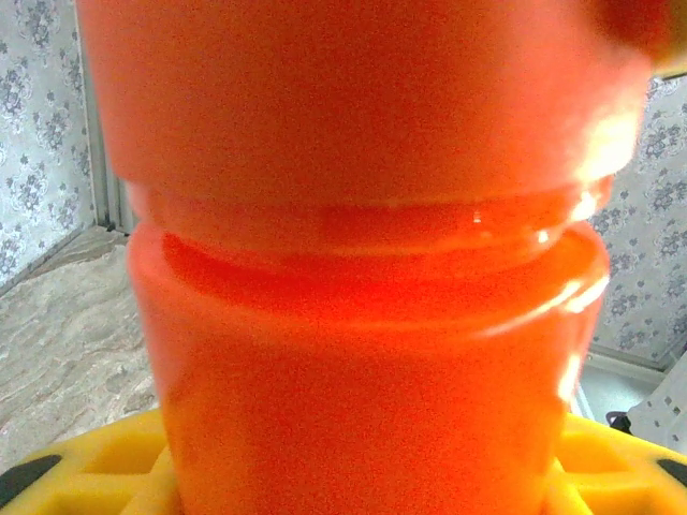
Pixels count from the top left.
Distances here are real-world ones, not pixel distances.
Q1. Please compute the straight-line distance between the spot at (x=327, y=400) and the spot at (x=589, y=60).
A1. 0.044 m

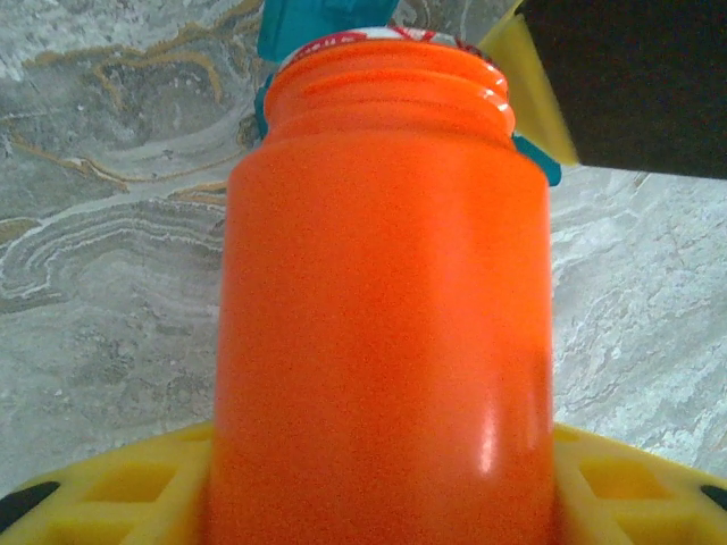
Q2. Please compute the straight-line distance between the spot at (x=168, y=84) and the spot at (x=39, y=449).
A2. 0.097 m

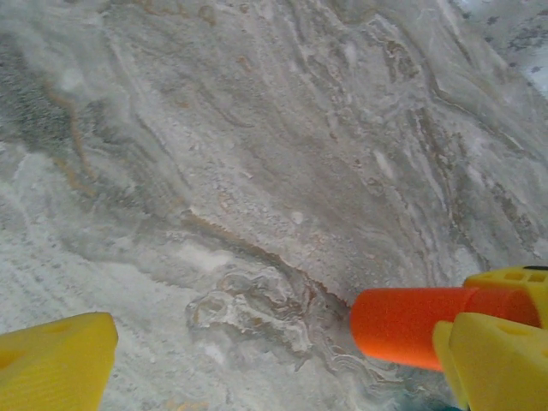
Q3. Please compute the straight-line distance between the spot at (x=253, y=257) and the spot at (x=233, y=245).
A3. 0.018 m

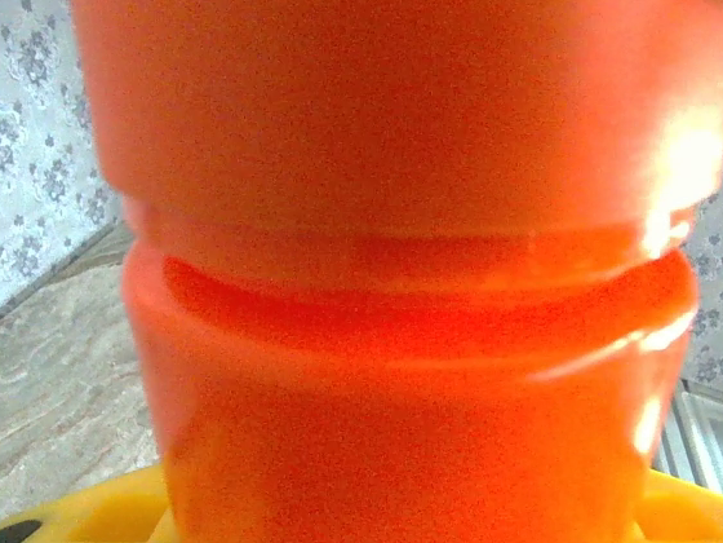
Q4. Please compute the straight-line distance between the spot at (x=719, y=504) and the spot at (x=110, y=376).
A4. 0.533 m

